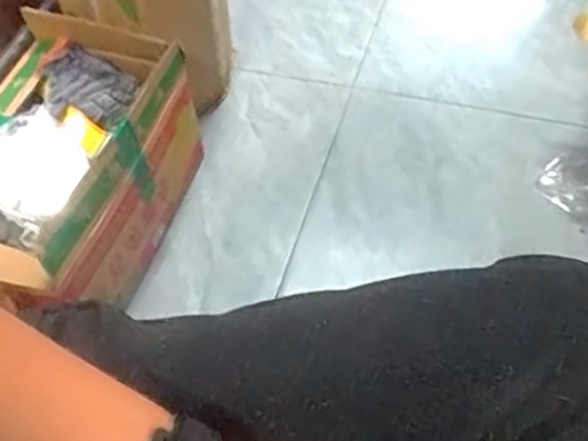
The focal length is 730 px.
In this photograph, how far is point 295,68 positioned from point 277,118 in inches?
5.98

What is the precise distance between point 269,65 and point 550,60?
559mm

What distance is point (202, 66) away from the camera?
1.284 metres

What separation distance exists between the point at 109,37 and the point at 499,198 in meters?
0.684

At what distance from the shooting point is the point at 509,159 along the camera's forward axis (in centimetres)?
126.4

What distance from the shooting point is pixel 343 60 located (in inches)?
56.68

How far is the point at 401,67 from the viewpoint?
4.730ft

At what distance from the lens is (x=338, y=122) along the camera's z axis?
135.8cm

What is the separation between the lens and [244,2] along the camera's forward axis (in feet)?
5.346

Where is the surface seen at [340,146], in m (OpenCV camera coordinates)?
(0.085, -0.134, 1.319)

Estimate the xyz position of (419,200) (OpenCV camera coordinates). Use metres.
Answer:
(0.211, -0.034, 1.217)

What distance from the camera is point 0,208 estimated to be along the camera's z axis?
98.8cm

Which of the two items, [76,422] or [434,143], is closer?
[76,422]

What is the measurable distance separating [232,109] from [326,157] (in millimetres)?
224

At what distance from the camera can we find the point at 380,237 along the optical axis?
120.0cm

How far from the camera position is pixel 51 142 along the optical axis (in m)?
1.080

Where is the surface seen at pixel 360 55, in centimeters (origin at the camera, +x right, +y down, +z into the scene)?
(13.2, -32.8, 143.5)

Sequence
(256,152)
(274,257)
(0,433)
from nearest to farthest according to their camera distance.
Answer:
(0,433) → (274,257) → (256,152)

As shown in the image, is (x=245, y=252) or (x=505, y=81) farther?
(x=505, y=81)

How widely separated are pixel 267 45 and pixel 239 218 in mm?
469

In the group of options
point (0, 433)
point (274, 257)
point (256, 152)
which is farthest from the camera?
point (256, 152)

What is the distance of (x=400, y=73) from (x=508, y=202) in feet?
1.264

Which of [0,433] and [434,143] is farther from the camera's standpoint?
[434,143]
